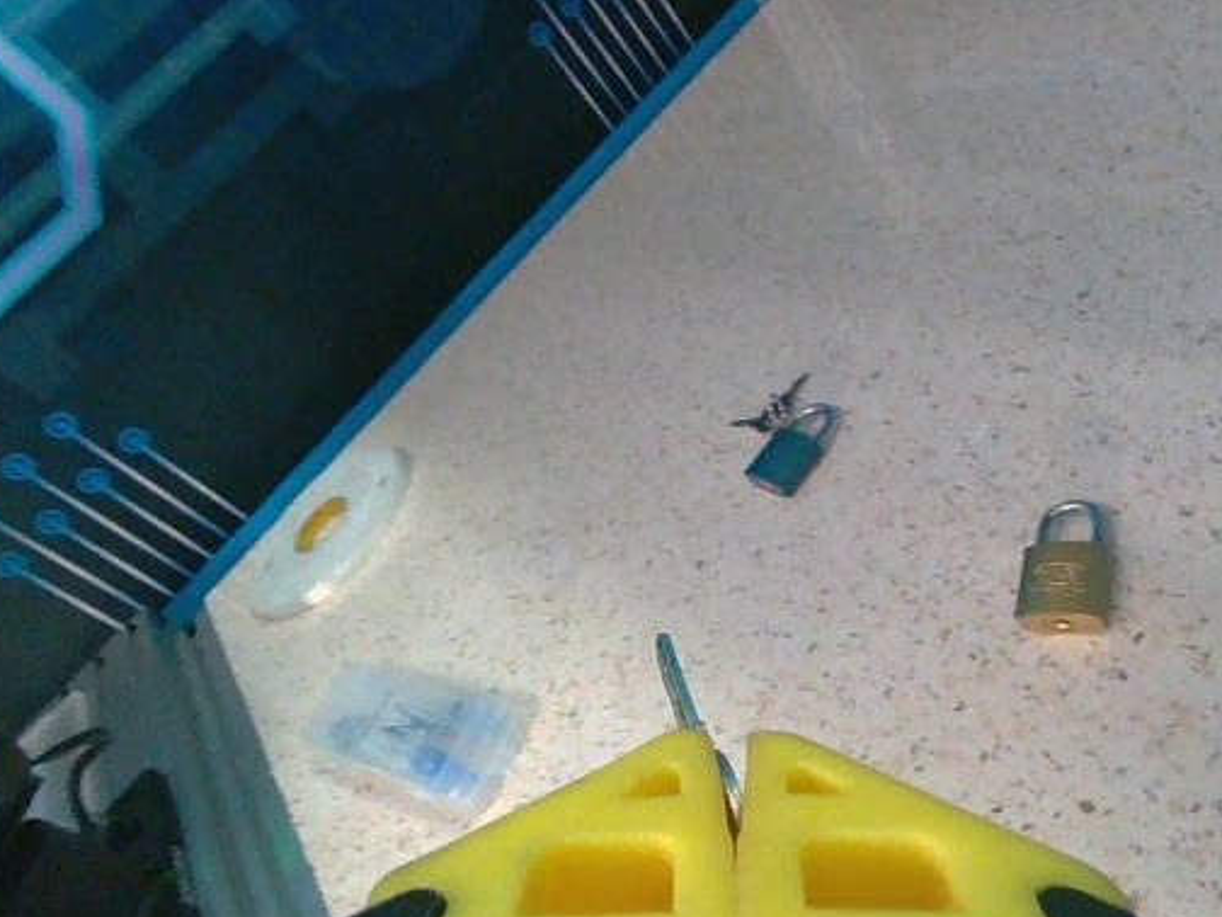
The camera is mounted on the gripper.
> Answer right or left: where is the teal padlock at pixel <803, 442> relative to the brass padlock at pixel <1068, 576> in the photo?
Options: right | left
left
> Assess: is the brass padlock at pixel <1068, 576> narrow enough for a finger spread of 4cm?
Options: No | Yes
Yes
